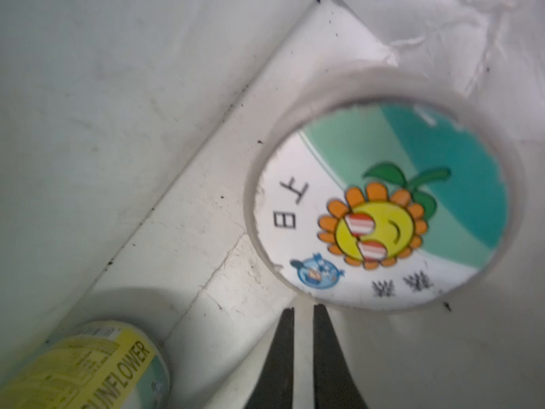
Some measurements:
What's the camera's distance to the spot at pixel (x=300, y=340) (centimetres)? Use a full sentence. The spot at pixel (x=300, y=340) sits 11.2 cm from the camera.
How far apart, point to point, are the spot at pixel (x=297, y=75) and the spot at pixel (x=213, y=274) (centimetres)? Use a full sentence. A straight line from the spot at pixel (x=297, y=75) to the spot at pixel (x=213, y=274) would be 10.6 cm long.
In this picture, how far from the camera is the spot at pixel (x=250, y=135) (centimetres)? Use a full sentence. The depth of the spot at pixel (x=250, y=135) is 11.6 cm.
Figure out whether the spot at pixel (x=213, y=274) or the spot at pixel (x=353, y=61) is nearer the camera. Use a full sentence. From the camera's viewpoint, the closer of the spot at pixel (x=353, y=61) and the spot at pixel (x=213, y=274) is the spot at pixel (x=353, y=61).
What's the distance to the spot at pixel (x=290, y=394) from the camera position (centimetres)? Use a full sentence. From the viewpoint of this photo, the spot at pixel (x=290, y=394) is 7.0 cm away.
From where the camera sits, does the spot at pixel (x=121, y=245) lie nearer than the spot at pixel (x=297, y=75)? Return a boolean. False
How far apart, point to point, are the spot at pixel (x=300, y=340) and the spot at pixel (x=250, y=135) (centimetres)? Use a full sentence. From the spot at pixel (x=300, y=340) to the spot at pixel (x=250, y=135) it is 9.7 cm.
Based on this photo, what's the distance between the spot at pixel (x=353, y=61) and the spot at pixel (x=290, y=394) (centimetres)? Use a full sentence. The distance of the spot at pixel (x=353, y=61) from the spot at pixel (x=290, y=394) is about 11.7 cm.
